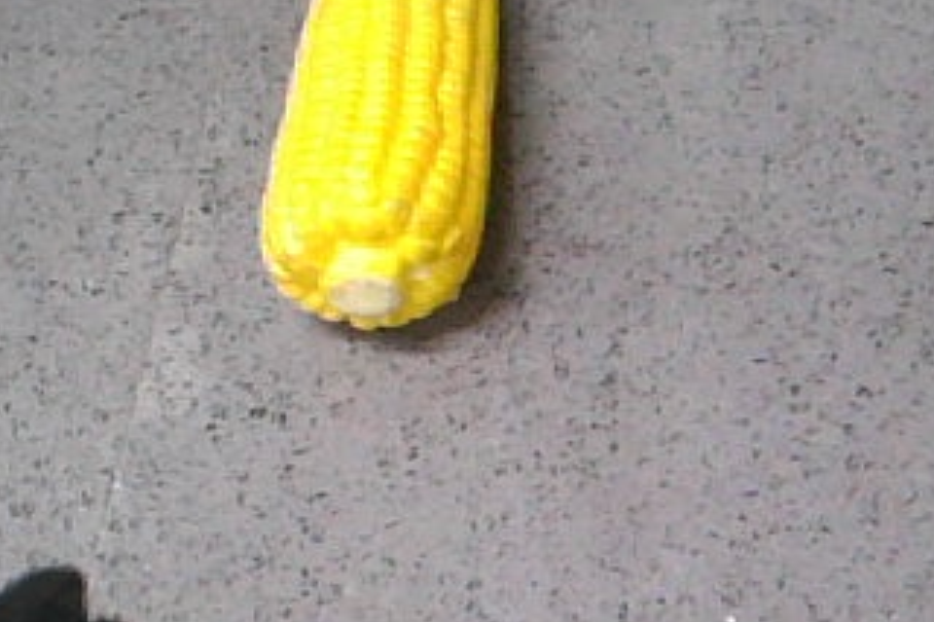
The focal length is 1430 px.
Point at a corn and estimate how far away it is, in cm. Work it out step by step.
Pixel: (392, 83)
Opposite edges: (295, 52), (502, 89)
Span in pixels = sqrt((502 - 295)^2 + (89 - 52)^2) = 210 px
Actual span ≈ 5.1 cm
Distance = focal length * actual span / span in pixels = 1430 * 5.1 / 210 = 34.7 cm
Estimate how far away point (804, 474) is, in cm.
31.0
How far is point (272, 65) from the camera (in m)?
0.40
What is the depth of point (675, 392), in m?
0.33
